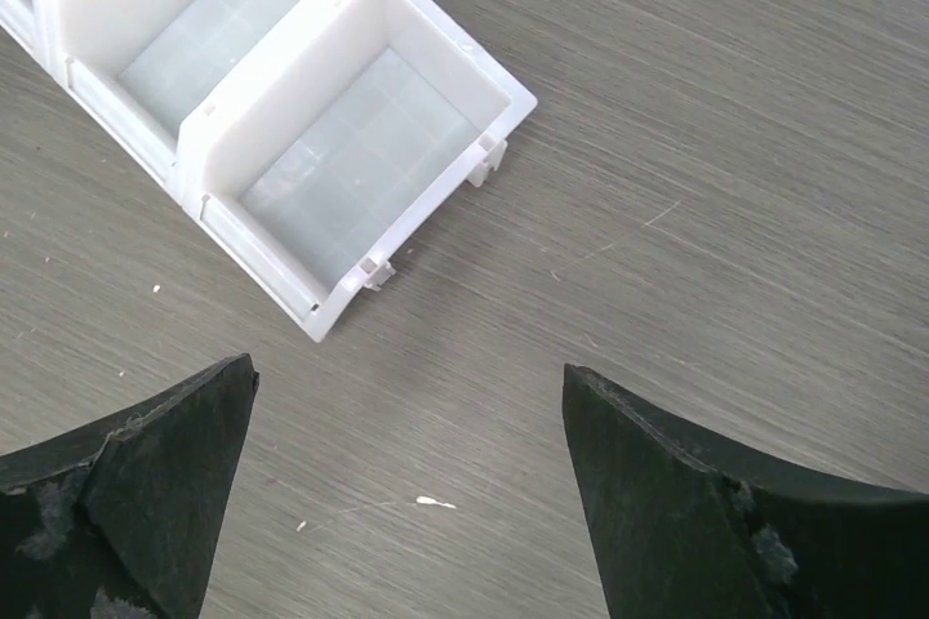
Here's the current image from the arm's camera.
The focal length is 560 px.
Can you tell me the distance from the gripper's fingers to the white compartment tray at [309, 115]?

258 mm

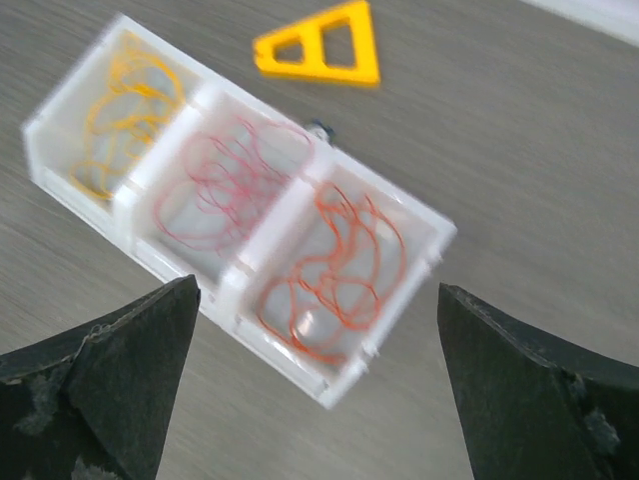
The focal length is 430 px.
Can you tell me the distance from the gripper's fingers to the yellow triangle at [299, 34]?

384 mm

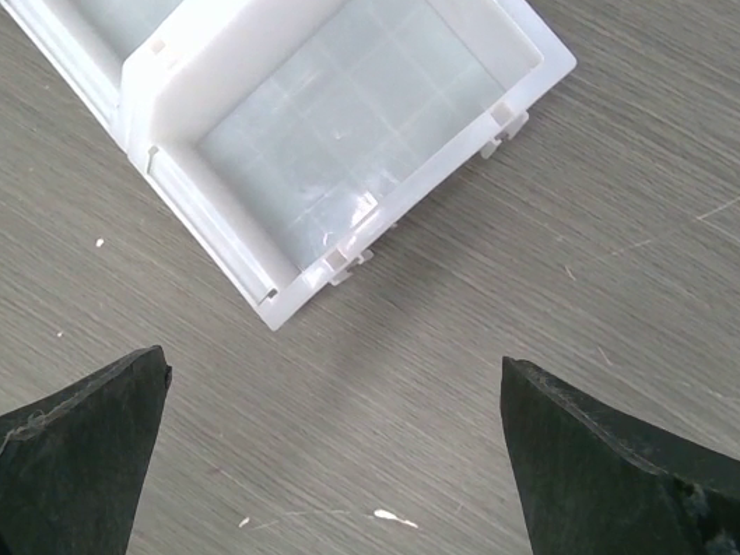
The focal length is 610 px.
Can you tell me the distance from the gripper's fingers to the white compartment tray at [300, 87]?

222 mm

